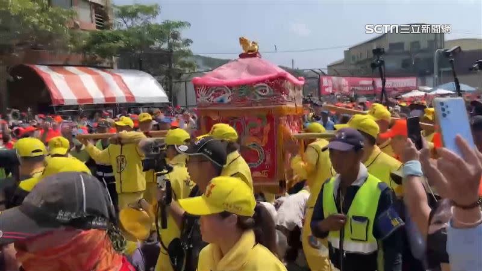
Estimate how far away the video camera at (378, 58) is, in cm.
713.3
